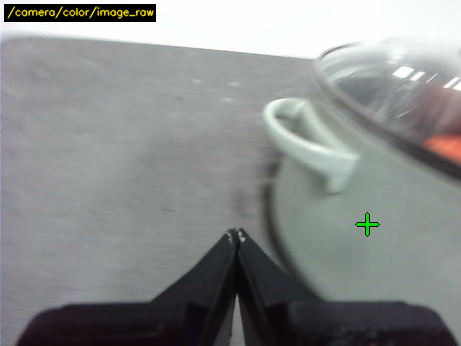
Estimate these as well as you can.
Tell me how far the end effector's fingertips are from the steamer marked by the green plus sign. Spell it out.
Nine centimetres.
